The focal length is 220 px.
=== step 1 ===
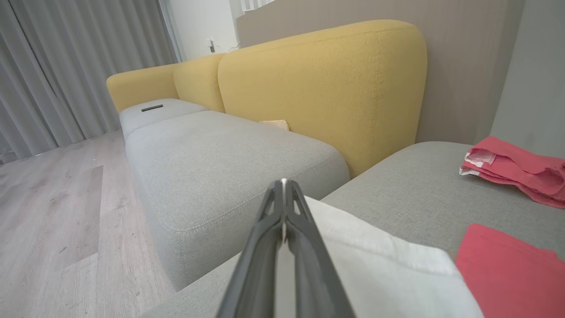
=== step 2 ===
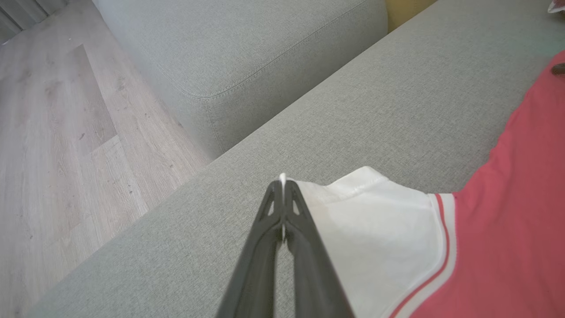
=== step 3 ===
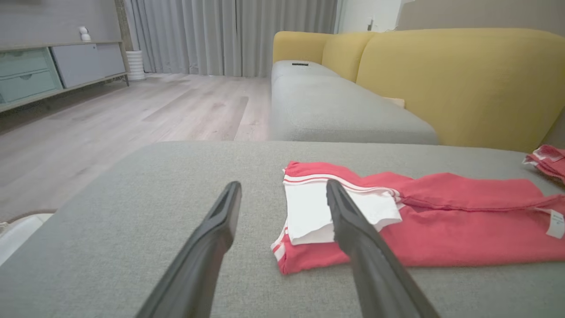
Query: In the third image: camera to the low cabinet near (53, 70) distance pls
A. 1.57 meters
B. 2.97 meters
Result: A
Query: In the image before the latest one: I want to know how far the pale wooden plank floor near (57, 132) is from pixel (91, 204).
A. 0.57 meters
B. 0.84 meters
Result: A
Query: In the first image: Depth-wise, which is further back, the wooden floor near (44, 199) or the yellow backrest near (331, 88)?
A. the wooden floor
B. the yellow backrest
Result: A
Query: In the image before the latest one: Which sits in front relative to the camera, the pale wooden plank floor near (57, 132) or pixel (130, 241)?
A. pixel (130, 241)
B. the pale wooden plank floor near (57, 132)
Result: A
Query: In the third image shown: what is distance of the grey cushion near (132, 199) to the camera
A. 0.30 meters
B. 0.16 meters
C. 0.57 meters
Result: A
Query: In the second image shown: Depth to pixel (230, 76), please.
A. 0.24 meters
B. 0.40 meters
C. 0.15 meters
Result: B
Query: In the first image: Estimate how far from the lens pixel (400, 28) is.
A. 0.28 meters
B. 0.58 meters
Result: B
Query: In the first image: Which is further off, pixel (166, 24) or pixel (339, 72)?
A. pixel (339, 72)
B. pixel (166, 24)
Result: B
